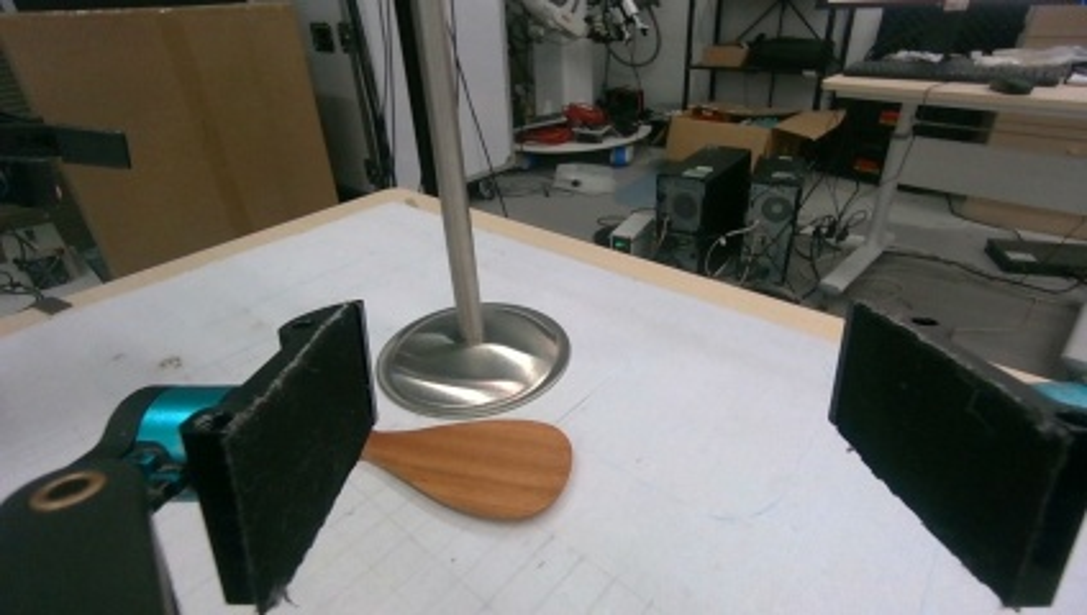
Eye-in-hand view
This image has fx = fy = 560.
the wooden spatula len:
10.6 cm.
